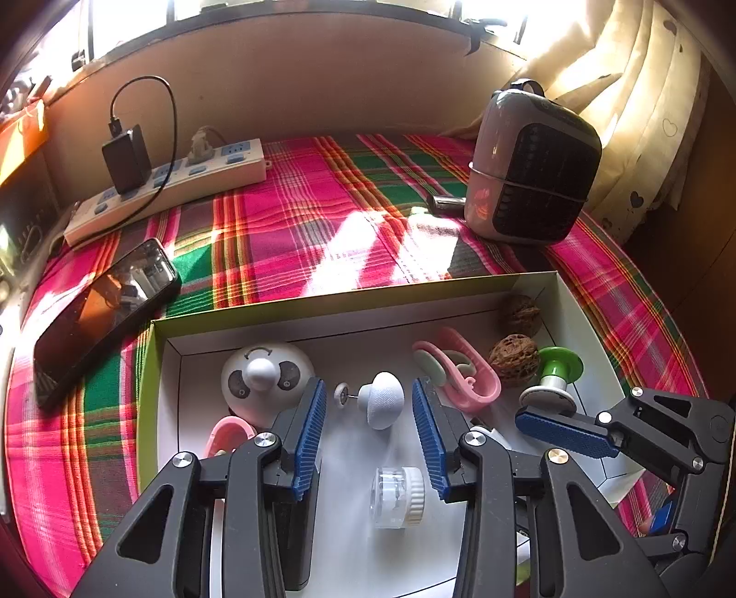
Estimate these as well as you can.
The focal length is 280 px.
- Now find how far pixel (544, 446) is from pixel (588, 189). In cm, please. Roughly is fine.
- Estimated: 21 centimetres.
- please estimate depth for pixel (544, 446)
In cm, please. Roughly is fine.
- Depth: 12 centimetres.
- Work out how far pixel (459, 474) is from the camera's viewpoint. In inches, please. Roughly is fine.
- Depth: 3 inches.
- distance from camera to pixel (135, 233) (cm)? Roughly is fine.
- Its depth is about 20 centimetres.
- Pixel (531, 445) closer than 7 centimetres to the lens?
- no
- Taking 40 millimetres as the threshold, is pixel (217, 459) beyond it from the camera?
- yes
